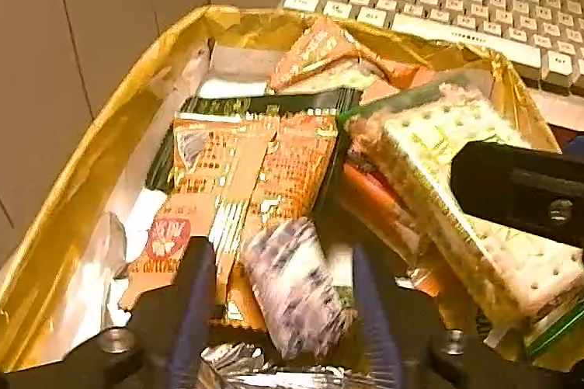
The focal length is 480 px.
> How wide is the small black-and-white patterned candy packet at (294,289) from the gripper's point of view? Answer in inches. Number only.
0.8
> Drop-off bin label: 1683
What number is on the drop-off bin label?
1683
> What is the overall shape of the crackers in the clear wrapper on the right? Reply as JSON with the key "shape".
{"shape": "rectangular"}
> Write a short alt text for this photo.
A gripper reaches into a tray of wrapped snacks beside a keyboard.
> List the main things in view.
wrapped snacks, crackers, tray, keyboard, gripper
